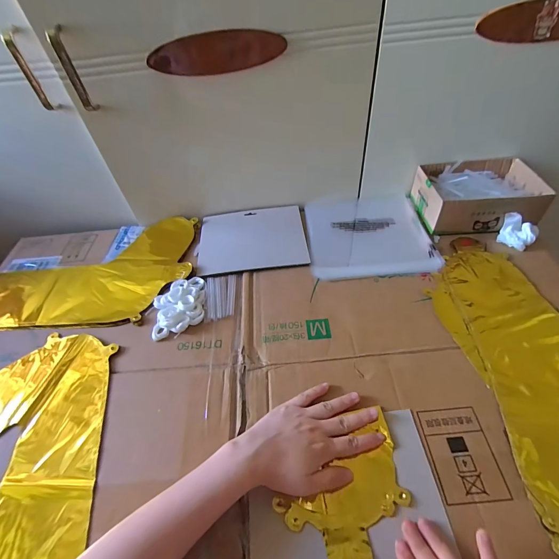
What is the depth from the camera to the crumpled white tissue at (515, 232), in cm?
51.5
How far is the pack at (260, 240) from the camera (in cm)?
58.3
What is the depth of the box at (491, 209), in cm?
55.9
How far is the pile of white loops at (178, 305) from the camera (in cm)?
47.7
